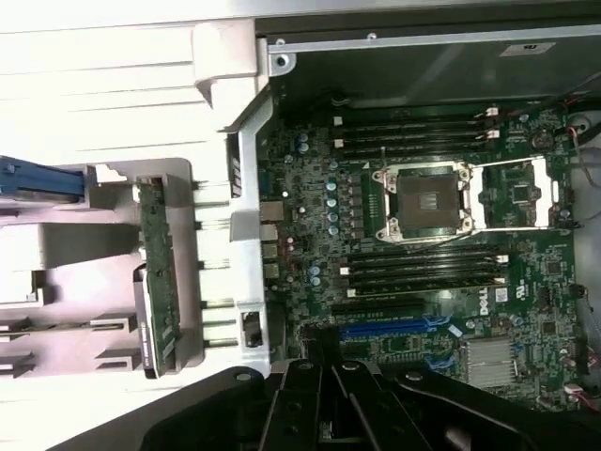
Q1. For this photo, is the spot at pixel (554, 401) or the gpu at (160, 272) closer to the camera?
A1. the gpu at (160, 272)

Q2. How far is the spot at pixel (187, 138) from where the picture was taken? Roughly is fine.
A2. about 37 centimetres

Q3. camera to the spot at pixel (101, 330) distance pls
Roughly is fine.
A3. about 34 centimetres

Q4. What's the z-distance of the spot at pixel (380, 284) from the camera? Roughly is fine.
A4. about 35 centimetres

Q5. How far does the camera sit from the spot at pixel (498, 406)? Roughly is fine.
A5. about 9 centimetres

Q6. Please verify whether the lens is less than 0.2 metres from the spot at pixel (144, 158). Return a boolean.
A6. false

